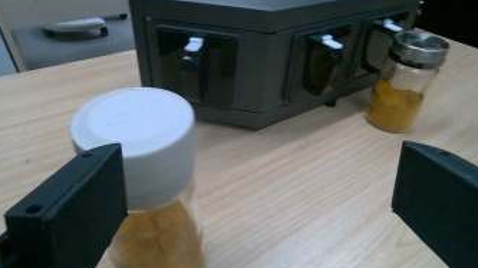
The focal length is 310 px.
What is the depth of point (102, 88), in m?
0.456
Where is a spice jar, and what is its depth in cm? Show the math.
Location: (414, 62)
Edges: (386, 131), (424, 32)
Size in pixels = √((424 - 386)² + (131 - 32)²) = 106 px
True size ≈ 12.0 cm
Distance = focal length · true size / size in pixels = 310 · 12.0 / 106 = 35.1 cm
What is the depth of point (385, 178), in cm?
32.9
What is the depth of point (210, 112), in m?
0.373
